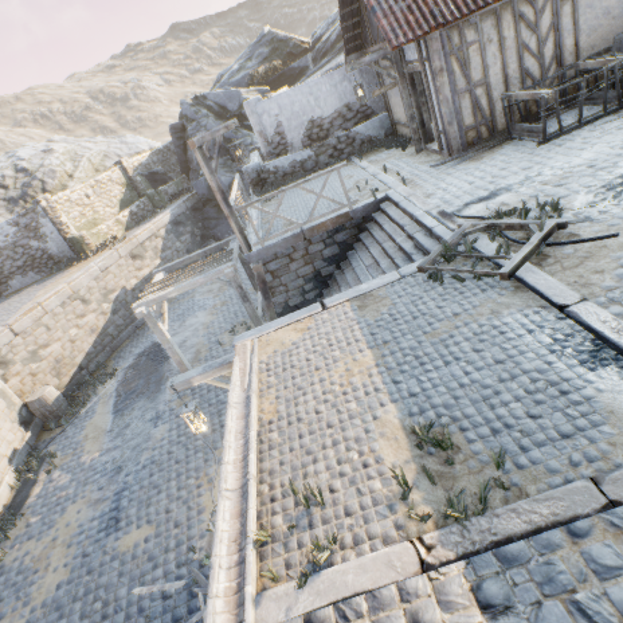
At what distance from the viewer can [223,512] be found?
4.21m

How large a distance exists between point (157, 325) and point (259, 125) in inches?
360

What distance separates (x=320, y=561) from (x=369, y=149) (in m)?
15.7

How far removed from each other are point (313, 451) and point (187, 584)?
506cm

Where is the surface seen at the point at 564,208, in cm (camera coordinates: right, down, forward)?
(396, -158, 680)

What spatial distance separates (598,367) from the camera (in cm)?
410

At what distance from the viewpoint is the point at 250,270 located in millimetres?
15074

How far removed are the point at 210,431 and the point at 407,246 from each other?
685cm

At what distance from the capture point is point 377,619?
292 cm

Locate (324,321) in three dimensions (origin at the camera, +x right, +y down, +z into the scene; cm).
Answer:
(21, 18, 694)

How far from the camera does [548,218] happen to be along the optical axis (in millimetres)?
6730

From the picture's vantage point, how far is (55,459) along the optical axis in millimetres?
12956

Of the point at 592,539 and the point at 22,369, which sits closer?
the point at 592,539

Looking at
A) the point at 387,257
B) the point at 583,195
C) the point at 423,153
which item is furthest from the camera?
the point at 423,153

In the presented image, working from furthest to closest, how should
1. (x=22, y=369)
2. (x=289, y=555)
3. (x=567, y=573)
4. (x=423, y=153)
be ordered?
(x=22, y=369), (x=423, y=153), (x=289, y=555), (x=567, y=573)

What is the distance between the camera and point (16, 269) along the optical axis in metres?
21.3

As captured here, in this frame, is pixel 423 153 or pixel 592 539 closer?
pixel 592 539

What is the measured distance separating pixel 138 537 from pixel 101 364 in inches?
417

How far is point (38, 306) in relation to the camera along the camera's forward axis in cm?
1628

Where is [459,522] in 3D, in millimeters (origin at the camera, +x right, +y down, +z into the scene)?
(1143, 1635, 3206)

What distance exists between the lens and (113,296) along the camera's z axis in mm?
19306

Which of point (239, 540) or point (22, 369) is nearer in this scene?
point (239, 540)

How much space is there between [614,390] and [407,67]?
1146cm
